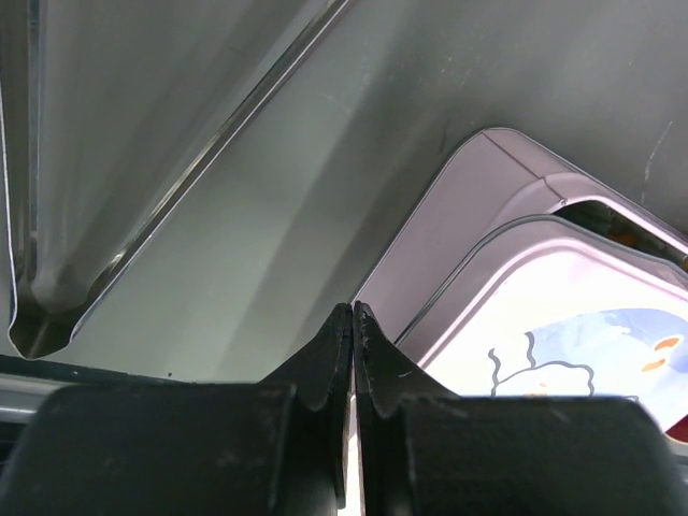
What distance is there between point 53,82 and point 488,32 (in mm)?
142

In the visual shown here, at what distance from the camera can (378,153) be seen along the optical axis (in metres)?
0.163

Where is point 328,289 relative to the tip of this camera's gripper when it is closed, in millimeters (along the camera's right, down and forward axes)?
(-11, -4, 50)

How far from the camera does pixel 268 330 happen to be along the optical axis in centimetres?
20.7

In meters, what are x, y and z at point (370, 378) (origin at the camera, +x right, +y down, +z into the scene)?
(0.004, 0.024, 0.082)

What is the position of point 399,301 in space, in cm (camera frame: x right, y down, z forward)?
(1.9, 1.7, 16.4)

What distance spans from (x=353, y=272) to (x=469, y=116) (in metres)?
0.083

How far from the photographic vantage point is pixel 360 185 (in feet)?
0.557

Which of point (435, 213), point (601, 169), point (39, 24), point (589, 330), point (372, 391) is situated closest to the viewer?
point (372, 391)

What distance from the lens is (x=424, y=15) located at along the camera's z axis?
0.450ft

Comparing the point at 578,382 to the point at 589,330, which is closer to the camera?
the point at 589,330

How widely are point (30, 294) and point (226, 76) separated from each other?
120 millimetres

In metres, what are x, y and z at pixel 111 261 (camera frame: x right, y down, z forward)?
(-0.096, 0.001, 0.168)

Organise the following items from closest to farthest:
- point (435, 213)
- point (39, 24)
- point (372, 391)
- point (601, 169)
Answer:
point (372, 391) → point (39, 24) → point (435, 213) → point (601, 169)

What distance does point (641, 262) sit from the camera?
0.131 metres

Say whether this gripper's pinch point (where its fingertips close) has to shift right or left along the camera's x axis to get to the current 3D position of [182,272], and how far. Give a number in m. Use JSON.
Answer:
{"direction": "left", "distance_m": 0.072}

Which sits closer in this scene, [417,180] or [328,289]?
[417,180]

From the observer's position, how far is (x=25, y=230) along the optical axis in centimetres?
15.3

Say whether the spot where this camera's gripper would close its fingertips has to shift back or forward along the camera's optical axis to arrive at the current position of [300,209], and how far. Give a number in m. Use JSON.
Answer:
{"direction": "forward", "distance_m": 0.021}

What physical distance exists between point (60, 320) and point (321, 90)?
14.4 centimetres

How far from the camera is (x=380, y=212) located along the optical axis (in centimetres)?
17.9

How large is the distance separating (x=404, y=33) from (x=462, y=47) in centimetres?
2.2

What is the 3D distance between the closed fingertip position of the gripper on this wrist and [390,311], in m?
0.024

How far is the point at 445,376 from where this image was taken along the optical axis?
0.141m

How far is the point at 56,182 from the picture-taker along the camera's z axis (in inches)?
5.70

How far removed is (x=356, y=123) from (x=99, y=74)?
8.4 cm
